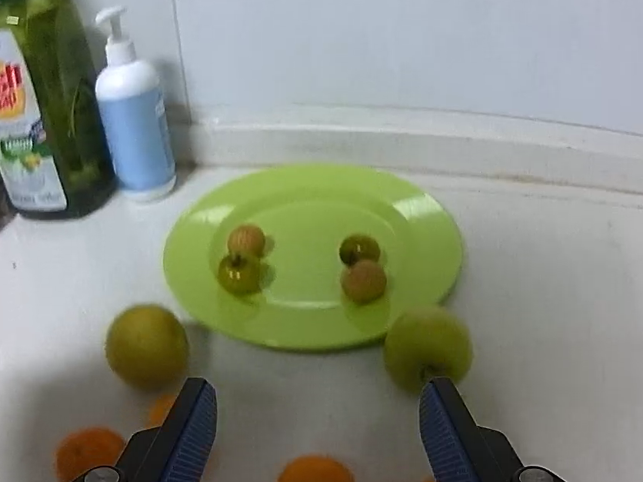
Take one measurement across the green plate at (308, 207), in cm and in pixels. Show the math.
Real size ≈ 21.5 cm
Edges: (164, 257), (462, 257)
Size in the image = 462 - 164 = 298 px
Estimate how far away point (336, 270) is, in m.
0.341
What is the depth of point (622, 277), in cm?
32.9
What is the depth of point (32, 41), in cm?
31.1
